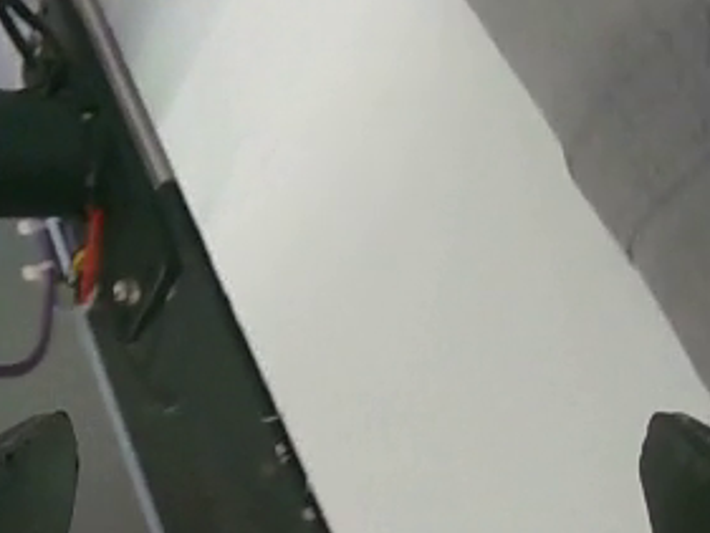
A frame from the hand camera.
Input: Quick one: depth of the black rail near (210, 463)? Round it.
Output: 45 centimeters
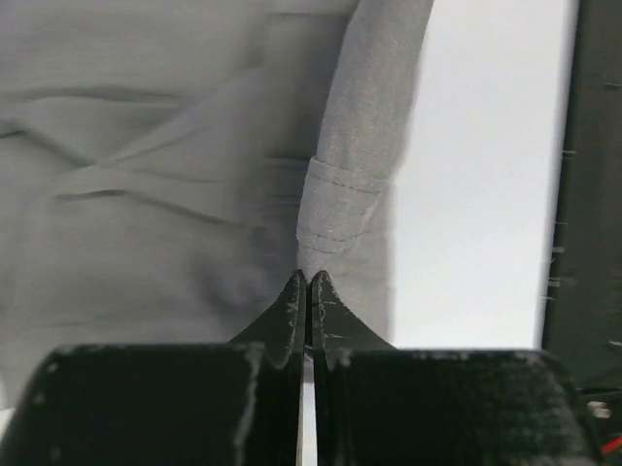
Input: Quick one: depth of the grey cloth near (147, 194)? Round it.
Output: 24 centimeters
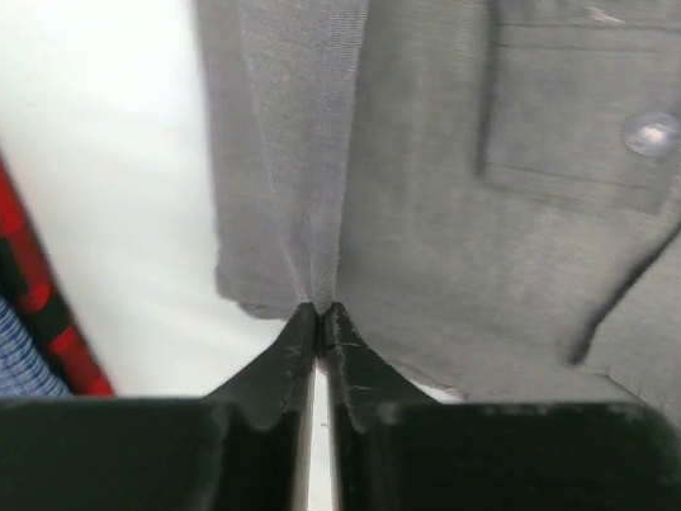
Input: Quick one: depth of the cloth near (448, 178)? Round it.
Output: 17 centimeters
